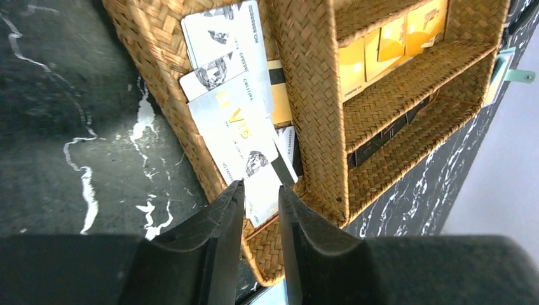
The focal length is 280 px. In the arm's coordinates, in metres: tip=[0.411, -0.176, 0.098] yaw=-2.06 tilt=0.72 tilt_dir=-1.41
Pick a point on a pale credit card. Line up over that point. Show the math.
Pale credit card: at (223, 25)
Spot straight below the gripper: (202, 141)
Gap right in the image ≈ 0.022 m
Gap up in the image ≈ 0.078 m
Image right, in the arm's axes = (cos(yaw), sin(yaw)) = (cos(-2.06), sin(-2.06)) = (-0.470, -0.883)
Image up, in the arm's axes = (-sin(yaw), cos(yaw)) = (0.883, -0.470)
Move = gap right × image right + gap up × image up = 0.022 × (-0.470, -0.883) + 0.078 × (0.883, -0.470) = (0.059, -0.056) m
New position = tip + move = (0.411, -0.176) + (0.059, -0.056) = (0.470, -0.232) m
Distance to move = √(0.059² + (-0.056)²) = 0.081 m
Lined up already (within 0.02 m)? 0.081 ≥ 0.02, so no
